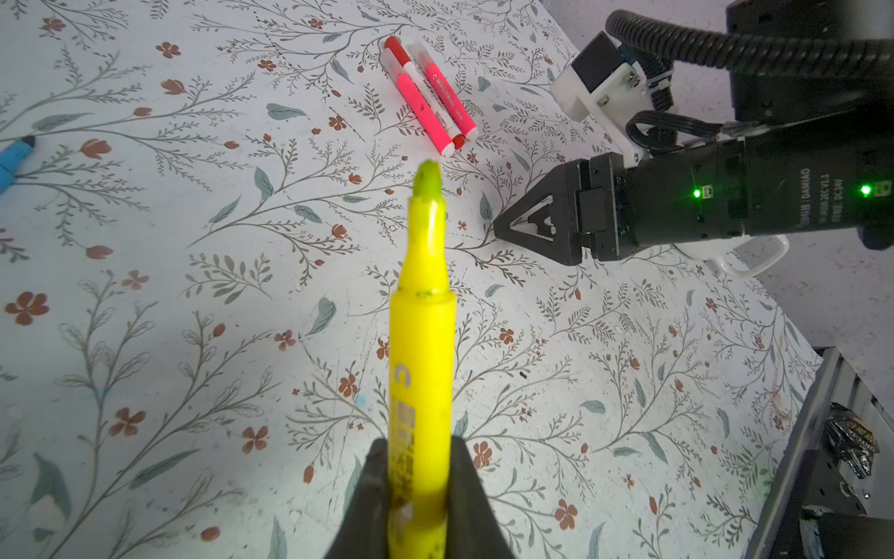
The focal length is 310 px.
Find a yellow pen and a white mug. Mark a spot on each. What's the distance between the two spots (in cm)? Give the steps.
Yellow pen: pixel (423, 301), depth: about 6.5 cm
White mug: pixel (709, 251), depth: about 39.4 cm
Difference in the image plane: about 36.5 cm
Depth difference = 39.4 - 6.5 = 32.9 cm
Total distance = sqrt(difference in the image plane^2 + depth difference^2) = sqrt(36.5^2 + 32.9^2) = 49.1 cm
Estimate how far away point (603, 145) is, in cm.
45.1
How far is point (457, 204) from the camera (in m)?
0.30
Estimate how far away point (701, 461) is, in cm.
28.5
